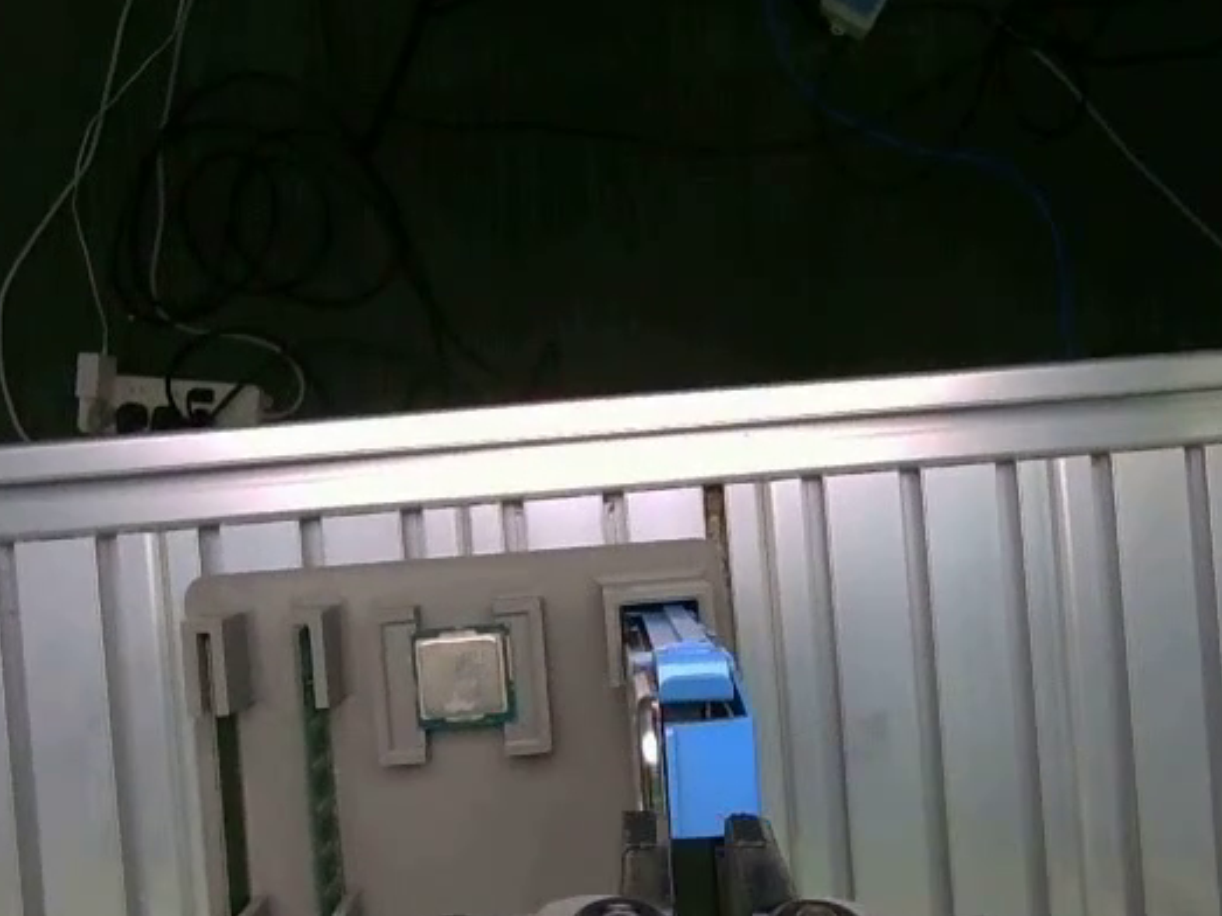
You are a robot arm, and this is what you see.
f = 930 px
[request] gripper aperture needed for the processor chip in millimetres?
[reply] 35 mm
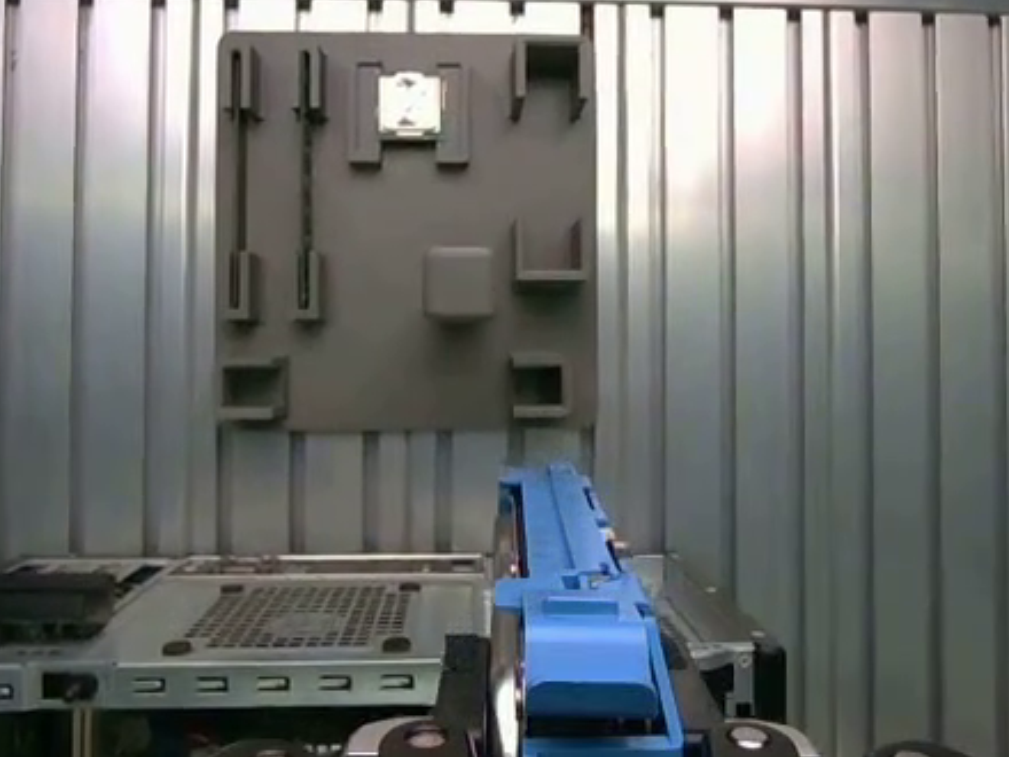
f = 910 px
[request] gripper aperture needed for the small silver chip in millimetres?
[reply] 33 mm
